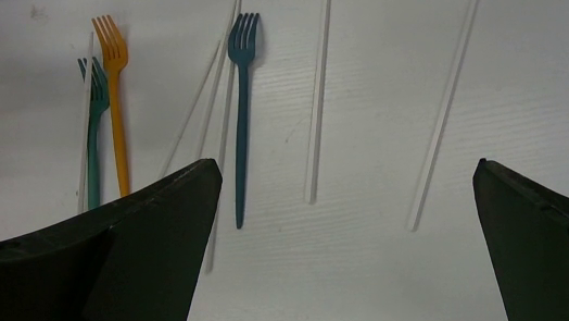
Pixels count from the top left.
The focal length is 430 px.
The blue fork at pixel column 242, row 37: which way does the orange fork at pixel column 114, row 48 have to move to get there, right or left?
right
In this photo, is the gripper on the right or the left side of the teal fork at pixel column 100, row 84?
right
